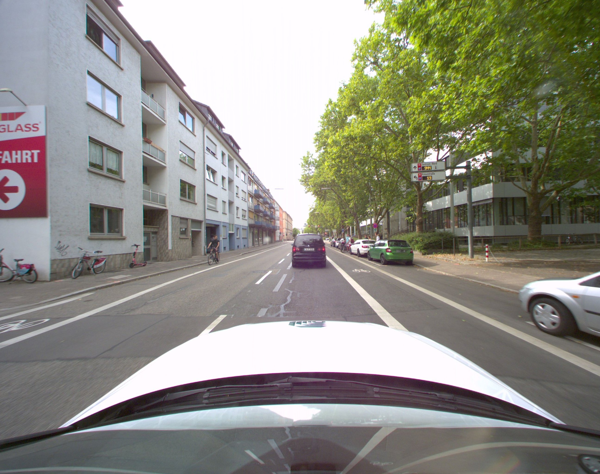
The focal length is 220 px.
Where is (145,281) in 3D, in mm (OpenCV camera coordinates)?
(-6126, 1737, 8653)

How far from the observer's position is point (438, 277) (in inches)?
346

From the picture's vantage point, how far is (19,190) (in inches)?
323

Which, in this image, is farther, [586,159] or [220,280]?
[586,159]

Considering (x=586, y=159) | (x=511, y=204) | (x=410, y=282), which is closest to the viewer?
(x=410, y=282)

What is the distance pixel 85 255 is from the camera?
8.97 m

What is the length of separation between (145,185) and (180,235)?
4131mm

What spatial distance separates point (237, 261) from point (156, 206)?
6.06 m

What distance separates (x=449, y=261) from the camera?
41.2ft

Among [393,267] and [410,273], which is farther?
[393,267]

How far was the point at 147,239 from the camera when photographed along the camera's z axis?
561 inches

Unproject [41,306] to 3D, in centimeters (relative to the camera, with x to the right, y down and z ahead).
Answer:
(-657, 175, 562)

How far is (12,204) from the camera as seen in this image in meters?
8.19

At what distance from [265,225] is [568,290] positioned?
40.9 metres

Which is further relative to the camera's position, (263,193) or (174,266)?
(263,193)

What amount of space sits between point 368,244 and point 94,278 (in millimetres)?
15445

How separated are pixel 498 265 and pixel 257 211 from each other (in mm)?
35783

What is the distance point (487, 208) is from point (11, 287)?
120 ft

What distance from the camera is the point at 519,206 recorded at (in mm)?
26132

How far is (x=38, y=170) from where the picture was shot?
26.8 feet

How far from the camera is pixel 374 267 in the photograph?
442 inches

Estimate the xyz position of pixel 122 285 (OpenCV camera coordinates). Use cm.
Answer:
(-650, 175, 803)

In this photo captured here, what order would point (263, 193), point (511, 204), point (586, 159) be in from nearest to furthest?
point (586, 159), point (511, 204), point (263, 193)
